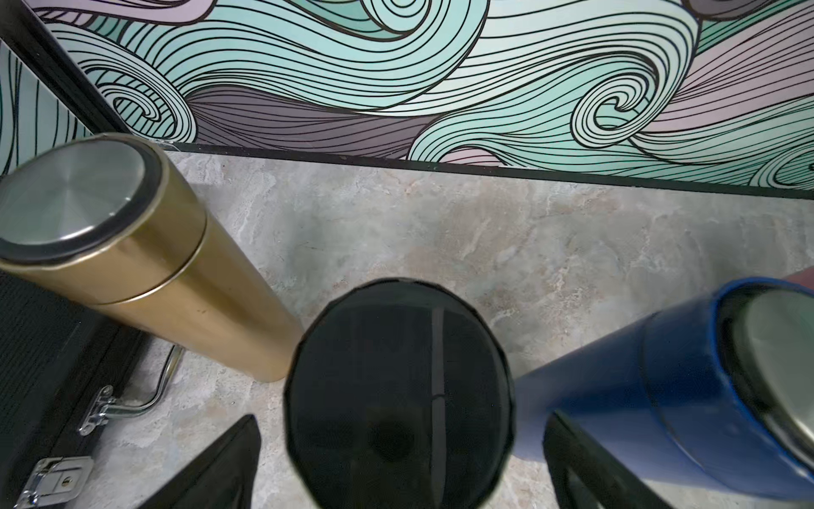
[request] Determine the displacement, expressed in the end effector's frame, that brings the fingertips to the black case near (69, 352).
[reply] left 26.9 centimeters, down 7.8 centimeters, forward 11.1 centimeters
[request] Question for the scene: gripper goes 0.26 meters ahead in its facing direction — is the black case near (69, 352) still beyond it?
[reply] no
